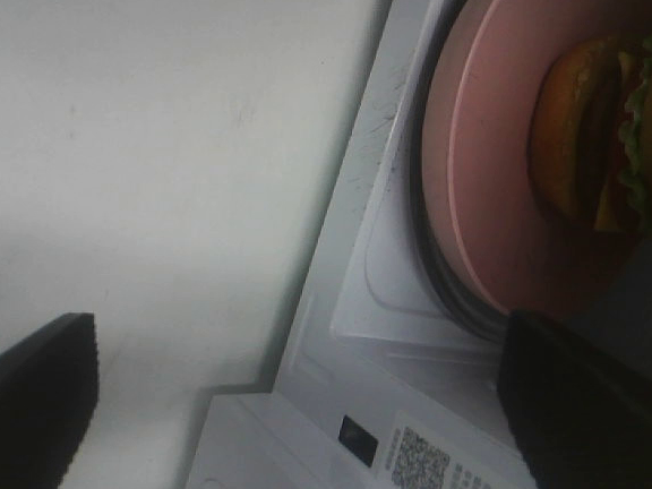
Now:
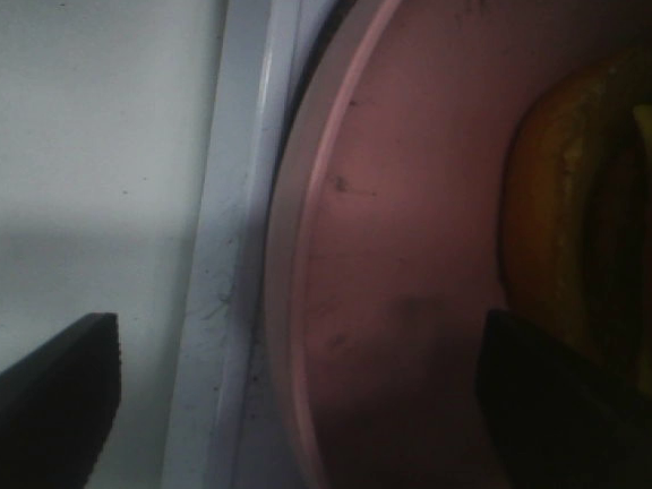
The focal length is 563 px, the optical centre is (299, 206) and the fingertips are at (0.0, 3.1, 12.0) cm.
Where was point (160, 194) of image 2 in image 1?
[339, 69]
